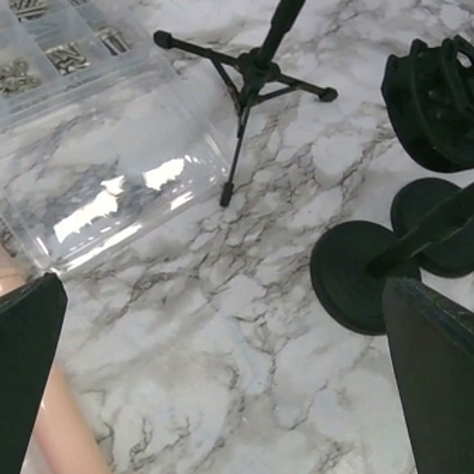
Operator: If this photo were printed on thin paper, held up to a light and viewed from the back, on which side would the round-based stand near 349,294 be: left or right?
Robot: left
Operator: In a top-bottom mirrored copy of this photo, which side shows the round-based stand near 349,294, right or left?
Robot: right
